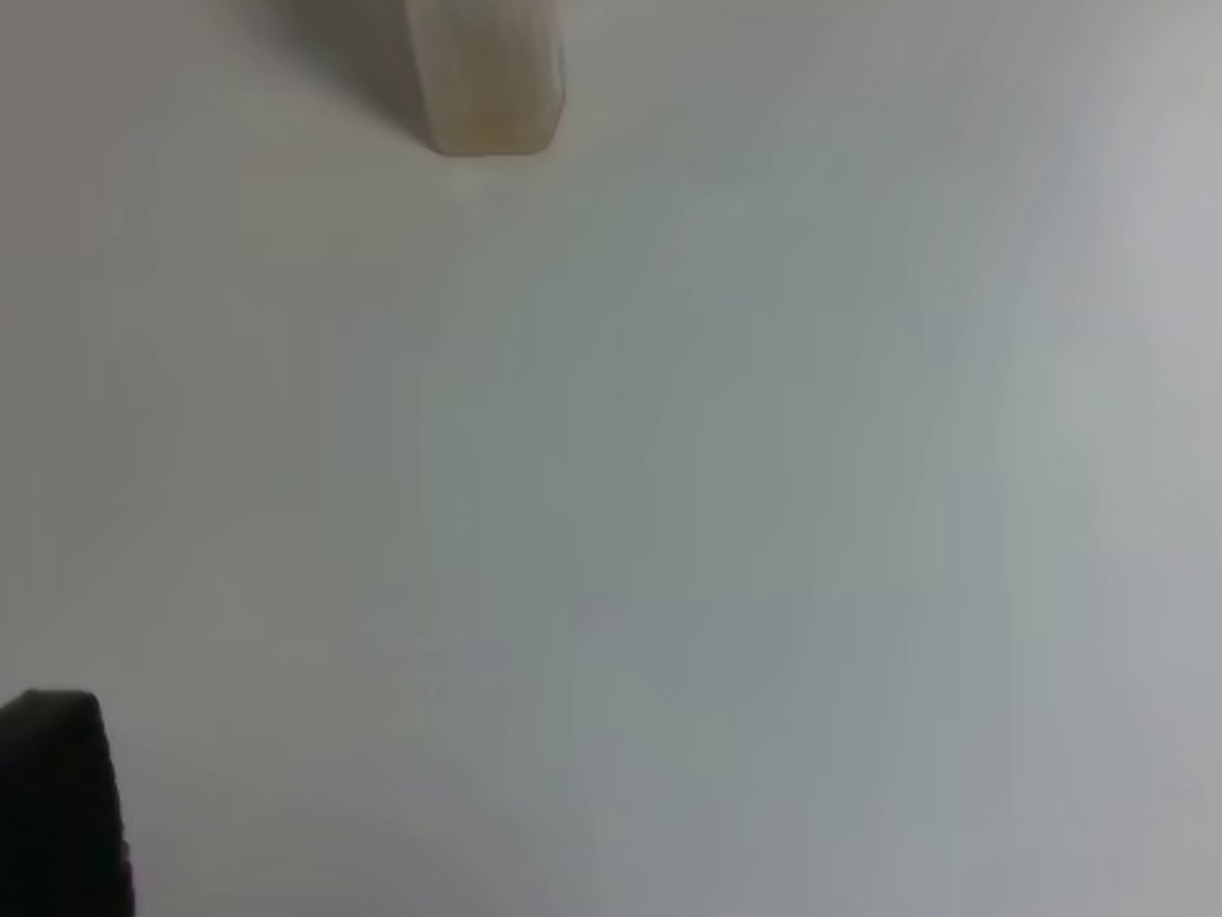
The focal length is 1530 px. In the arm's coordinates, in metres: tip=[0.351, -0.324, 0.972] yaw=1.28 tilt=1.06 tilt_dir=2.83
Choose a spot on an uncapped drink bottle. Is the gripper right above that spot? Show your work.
Uncapped drink bottle: pixel (467, 1)
Spot straight below the gripper: below the image
Error right in the image ≈ -0.075 m
Error up in the image ≈ 0.329 m
Image right, in the arm's axes = (cos(yaw), sin(yaw)) = (cos(1.28), sin(1.28)) = (0.287, 0.958)
Image up, in the arm's axes = (-sin(yaw), cos(yaw)) = (-0.958, 0.287)
Move = error right × image right + error up × image up = -0.075 × (0.287, 0.958) + 0.329 × (-0.958, 0.287) = (-0.337, 0.023) m
New position = tip + move = (0.351, -0.324) + (-0.337, 0.023) = (0.014, -0.301) m
Distance to move = √((-0.337)² + 0.023²) = 0.338 m
Lined up (within 0.02 m)? 0.338 ≥ 0.02, so no
